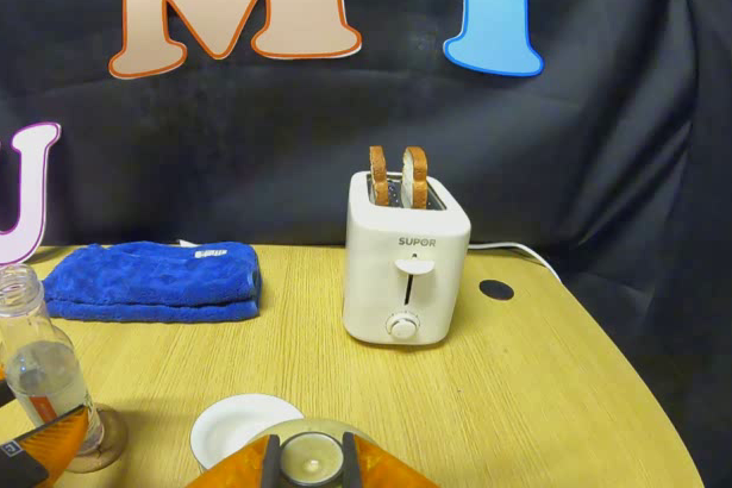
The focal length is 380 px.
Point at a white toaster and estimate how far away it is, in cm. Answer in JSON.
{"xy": [404, 243], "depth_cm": 34.9}
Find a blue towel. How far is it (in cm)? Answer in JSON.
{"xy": [135, 282], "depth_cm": 49.3}
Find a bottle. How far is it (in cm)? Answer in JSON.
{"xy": [39, 360], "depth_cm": 19.9}
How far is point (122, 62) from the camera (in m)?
0.459
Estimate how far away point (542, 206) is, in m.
0.545
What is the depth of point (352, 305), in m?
0.410
